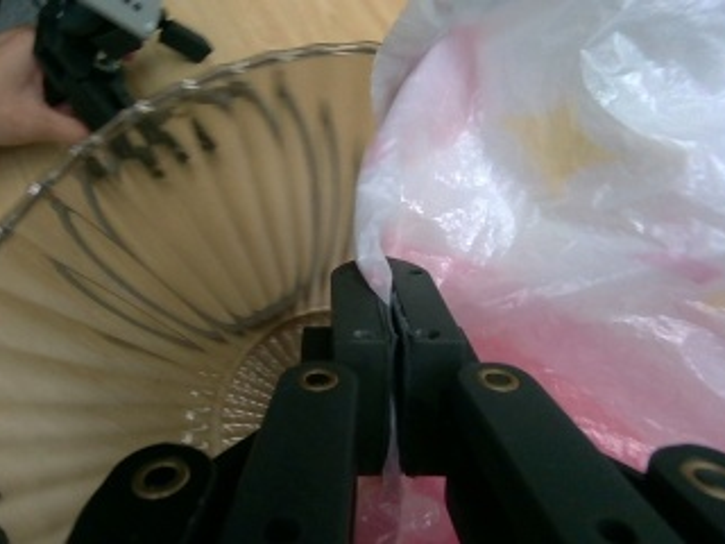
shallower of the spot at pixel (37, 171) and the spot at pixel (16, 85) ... The spot at pixel (16, 85).
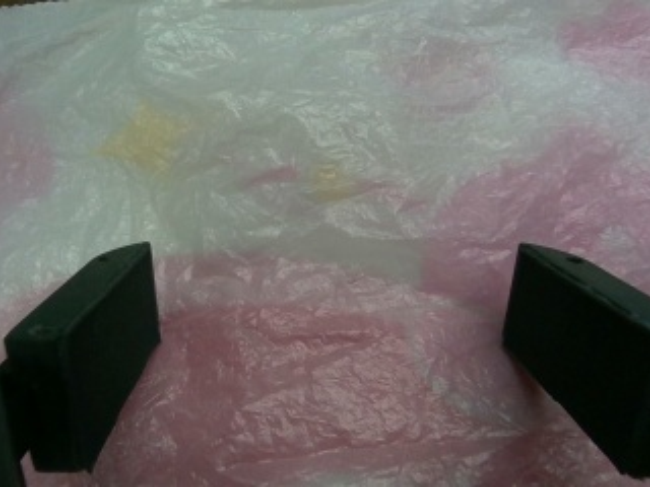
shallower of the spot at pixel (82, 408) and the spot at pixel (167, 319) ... The spot at pixel (82, 408).
